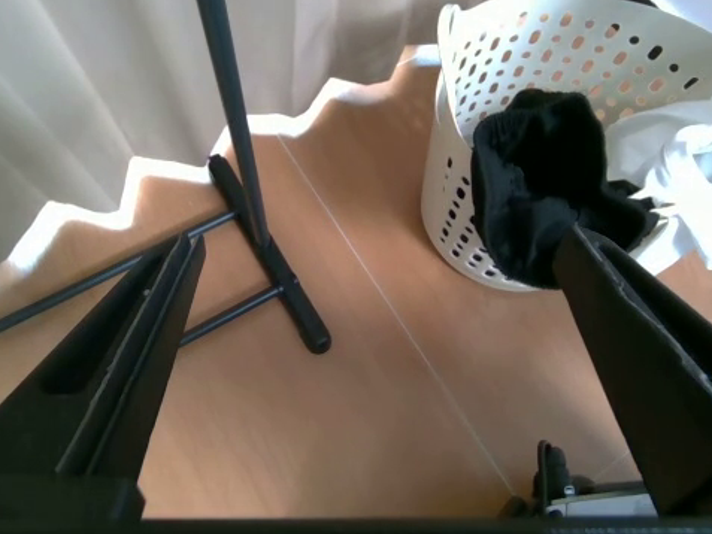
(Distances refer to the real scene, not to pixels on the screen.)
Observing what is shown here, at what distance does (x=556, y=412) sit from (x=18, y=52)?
2.906 feet

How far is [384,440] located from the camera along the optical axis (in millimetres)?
749

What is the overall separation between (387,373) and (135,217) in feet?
1.709

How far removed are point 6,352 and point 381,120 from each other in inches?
30.63

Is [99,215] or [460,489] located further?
[99,215]

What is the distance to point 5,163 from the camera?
689 millimetres

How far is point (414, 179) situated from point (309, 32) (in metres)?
0.319

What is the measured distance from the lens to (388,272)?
0.855 meters

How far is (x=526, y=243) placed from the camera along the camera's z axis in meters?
0.544

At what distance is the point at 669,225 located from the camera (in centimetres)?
55.7

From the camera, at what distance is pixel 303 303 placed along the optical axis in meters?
0.786

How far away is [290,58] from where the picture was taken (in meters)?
0.800

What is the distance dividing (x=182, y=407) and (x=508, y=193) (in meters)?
0.561

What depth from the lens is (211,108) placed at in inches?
31.53

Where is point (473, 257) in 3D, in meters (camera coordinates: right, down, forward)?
(0.181, -0.015, 0.758)

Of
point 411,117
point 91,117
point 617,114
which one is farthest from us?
point 411,117

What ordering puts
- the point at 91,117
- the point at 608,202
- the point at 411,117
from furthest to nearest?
the point at 411,117, the point at 91,117, the point at 608,202

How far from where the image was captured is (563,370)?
81.5cm

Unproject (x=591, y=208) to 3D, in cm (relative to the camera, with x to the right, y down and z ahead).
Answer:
(25.4, -6.4, 53.3)

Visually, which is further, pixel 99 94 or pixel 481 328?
pixel 481 328

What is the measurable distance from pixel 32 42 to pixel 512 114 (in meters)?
0.562

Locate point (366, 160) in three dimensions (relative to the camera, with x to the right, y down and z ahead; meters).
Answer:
(0.020, -0.206, 0.944)
